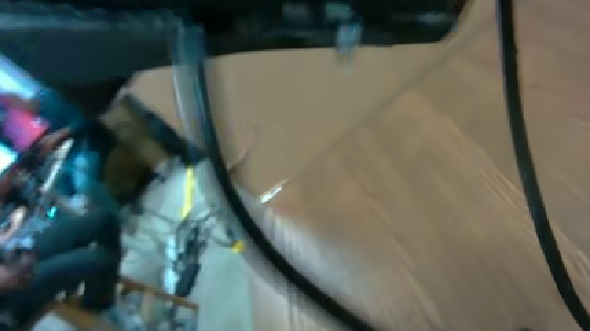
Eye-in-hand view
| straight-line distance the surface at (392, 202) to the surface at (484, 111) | 198 millimeters |
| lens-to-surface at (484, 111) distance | 658 millimeters |
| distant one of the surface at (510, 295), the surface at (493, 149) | the surface at (493, 149) |
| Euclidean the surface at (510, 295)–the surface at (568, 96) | 301 millimeters |
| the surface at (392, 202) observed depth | 659 millimeters |
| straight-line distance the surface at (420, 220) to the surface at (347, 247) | 122 millimeters |
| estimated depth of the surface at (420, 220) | 600 millimeters |
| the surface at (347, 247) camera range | 661 millimeters |
